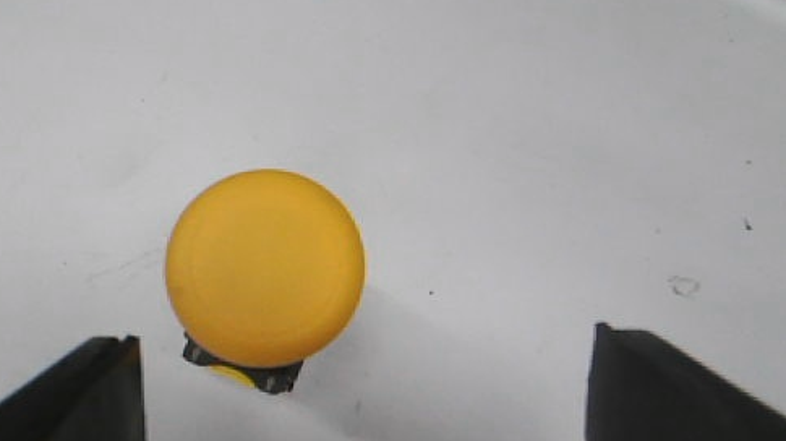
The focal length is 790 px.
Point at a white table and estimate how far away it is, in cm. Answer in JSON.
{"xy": [525, 91], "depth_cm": 25.5}
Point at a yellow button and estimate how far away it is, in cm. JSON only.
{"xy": [264, 268], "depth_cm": 15.2}
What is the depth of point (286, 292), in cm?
15.2
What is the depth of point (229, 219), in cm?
15.4
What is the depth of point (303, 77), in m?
0.247
